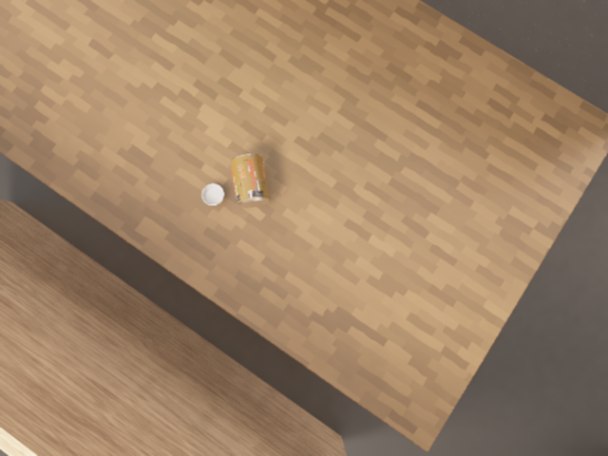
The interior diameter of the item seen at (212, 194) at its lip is 4.8 centimetres.
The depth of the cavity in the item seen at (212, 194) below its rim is 1.6 centimetres.
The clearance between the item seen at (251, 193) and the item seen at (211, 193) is 3.2 centimetres.
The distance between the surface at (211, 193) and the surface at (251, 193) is 12.6 centimetres.
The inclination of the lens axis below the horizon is 82 deg.
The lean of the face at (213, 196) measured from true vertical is 90 deg.
